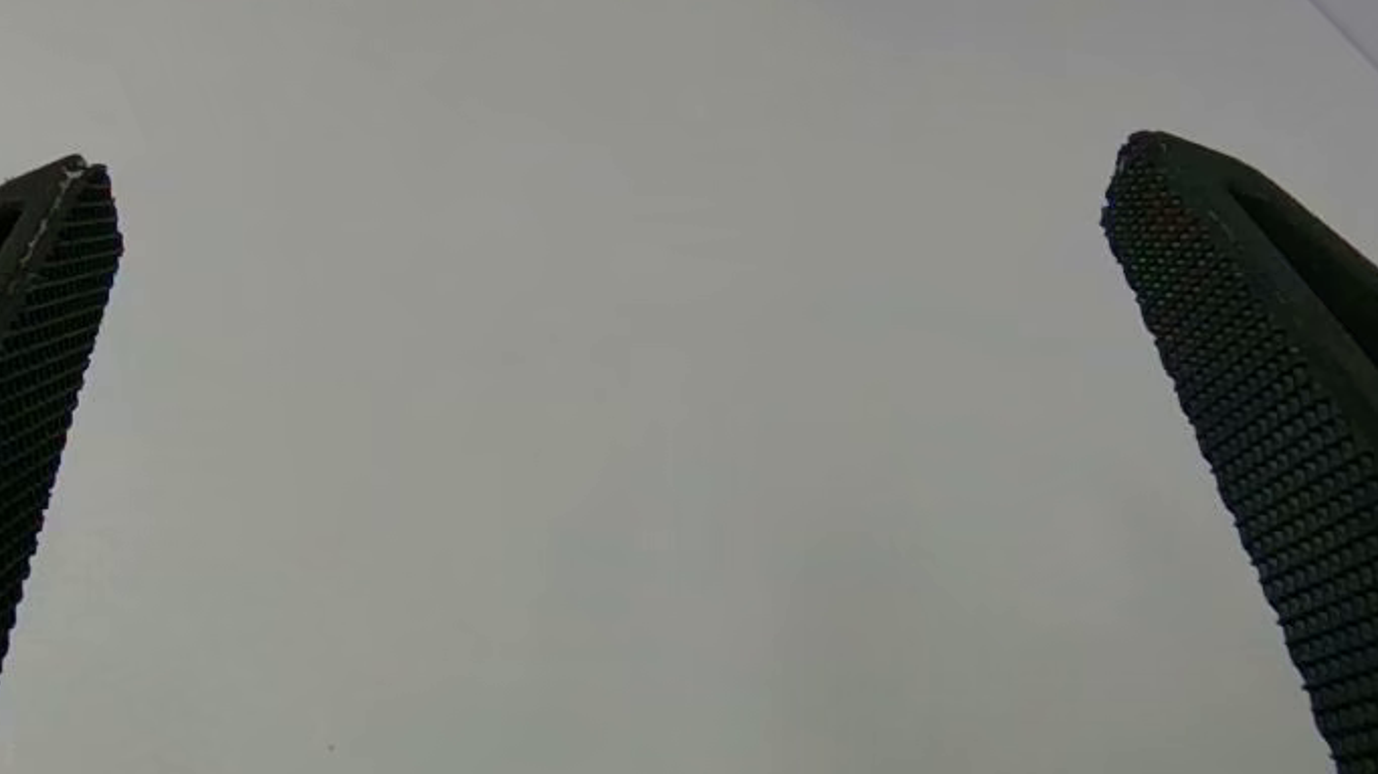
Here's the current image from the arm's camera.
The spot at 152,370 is 0 centimeters above the table.
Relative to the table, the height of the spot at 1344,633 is 13 centimeters.
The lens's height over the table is 21 centimeters.
